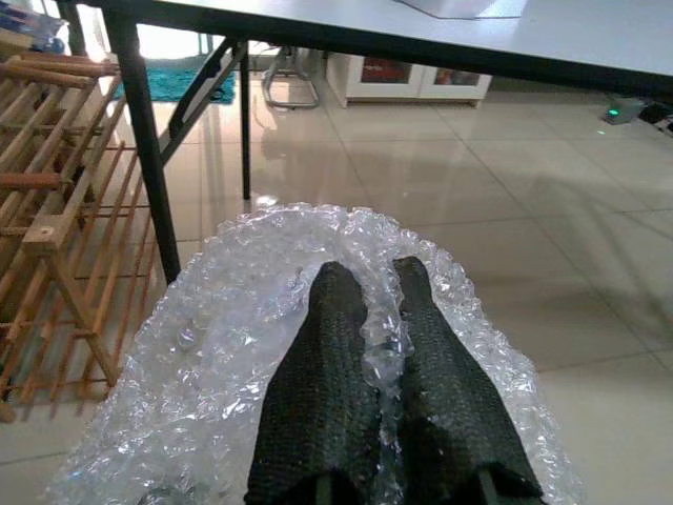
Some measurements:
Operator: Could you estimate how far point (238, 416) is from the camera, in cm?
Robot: approximately 9.8 centimeters
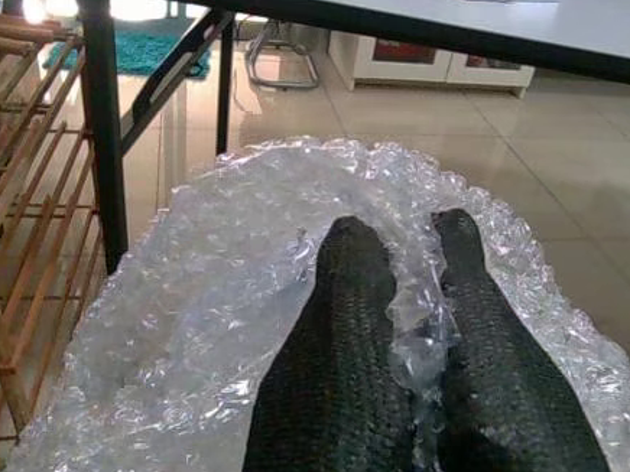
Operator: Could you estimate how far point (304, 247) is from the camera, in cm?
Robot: approximately 11.1 centimeters
